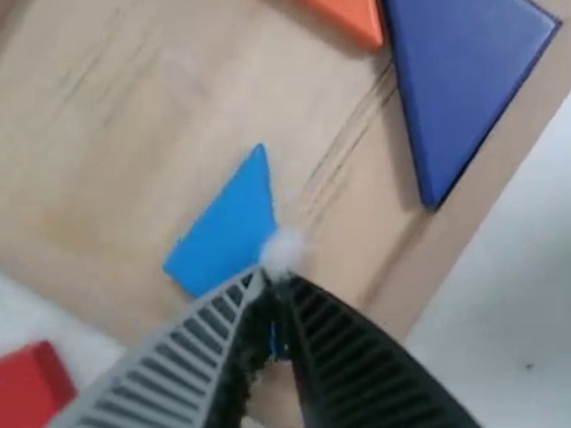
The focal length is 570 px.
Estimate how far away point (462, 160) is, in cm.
12.1
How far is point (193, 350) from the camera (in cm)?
9.8
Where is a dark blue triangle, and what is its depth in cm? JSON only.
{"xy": [455, 44], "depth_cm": 11.8}
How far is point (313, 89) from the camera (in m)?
0.126
